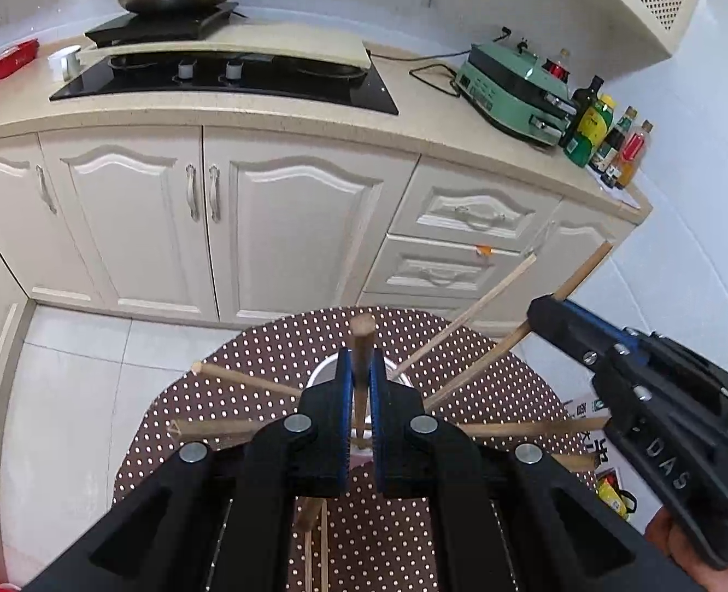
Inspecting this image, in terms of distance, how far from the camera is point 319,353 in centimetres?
34.9

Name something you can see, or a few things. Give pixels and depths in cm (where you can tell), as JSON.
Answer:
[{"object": "round table", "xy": [248, 352], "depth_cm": 32.7}, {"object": "green electric grill", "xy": [514, 86], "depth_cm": 60.5}, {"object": "black hob", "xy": [228, 82], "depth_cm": 48.4}, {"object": "dark wooden chopstick", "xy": [361, 338], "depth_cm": 10.9}, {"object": "white-rimmed cup", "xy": [323, 371]}]

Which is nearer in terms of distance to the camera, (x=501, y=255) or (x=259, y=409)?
(x=259, y=409)

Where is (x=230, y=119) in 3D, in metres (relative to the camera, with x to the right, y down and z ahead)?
(-0.215, -0.282, 0.460)

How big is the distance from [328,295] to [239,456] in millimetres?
842

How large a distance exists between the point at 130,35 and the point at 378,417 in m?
0.744

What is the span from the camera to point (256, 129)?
0.490 m

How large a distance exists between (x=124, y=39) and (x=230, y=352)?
634 mm

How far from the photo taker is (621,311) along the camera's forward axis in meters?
0.860

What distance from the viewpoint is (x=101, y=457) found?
2.199 ft

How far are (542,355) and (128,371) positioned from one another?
1.499 meters

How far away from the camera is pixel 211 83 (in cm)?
47.3

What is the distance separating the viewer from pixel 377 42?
813 mm

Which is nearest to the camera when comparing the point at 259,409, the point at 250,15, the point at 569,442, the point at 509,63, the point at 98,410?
the point at 259,409

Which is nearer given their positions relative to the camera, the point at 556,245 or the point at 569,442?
the point at 569,442

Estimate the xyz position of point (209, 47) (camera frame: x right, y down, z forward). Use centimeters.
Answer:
(-28.2, -44.6, 44.1)

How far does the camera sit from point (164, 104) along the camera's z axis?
1.373 ft

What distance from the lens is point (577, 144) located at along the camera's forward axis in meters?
0.738
